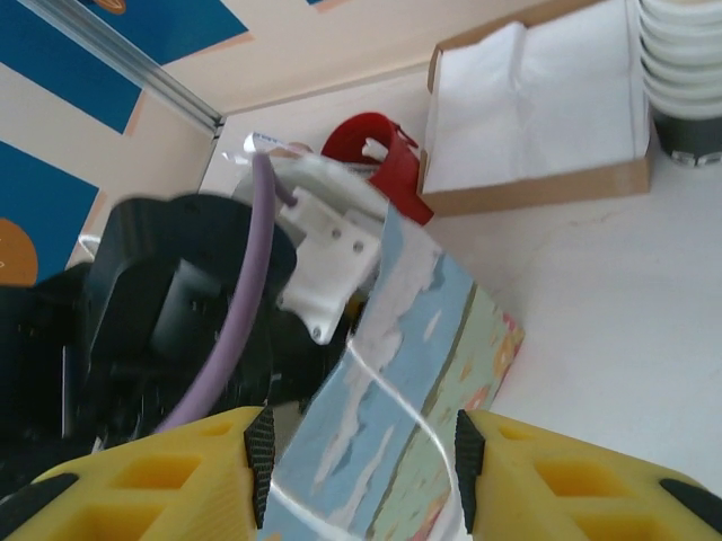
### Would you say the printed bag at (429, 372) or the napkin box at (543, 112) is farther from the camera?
The napkin box.

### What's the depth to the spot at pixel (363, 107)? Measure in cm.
Somewhere near 65.0 cm.

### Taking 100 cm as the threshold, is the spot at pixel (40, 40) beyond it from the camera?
No

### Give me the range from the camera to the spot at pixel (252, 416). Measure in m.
0.084 m.

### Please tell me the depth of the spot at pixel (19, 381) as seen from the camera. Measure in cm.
I'd say 16.4 cm.

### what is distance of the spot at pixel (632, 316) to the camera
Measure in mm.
Depth: 367 mm.

